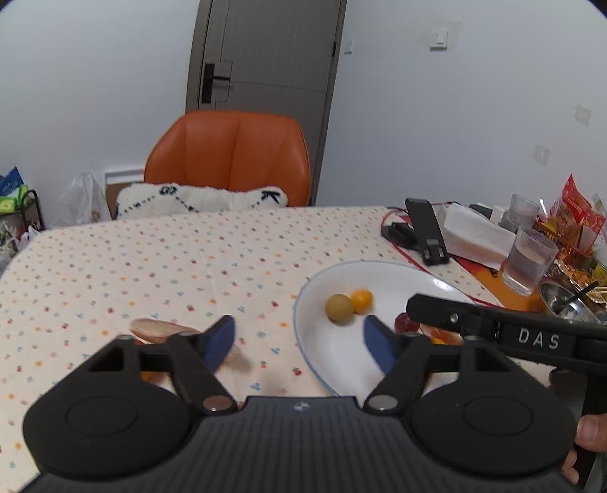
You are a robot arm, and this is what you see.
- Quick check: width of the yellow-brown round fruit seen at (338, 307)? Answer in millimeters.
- Maybe 27 millimeters.
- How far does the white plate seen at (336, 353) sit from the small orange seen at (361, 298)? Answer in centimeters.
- 6.5 centimeters
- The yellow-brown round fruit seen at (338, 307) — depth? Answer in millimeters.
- I'd say 261 millimeters.
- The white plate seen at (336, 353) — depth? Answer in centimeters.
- The camera is 23.5 centimeters from the white plate seen at (336, 353).
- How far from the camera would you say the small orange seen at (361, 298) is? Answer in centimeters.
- The depth is 27.4 centimeters.
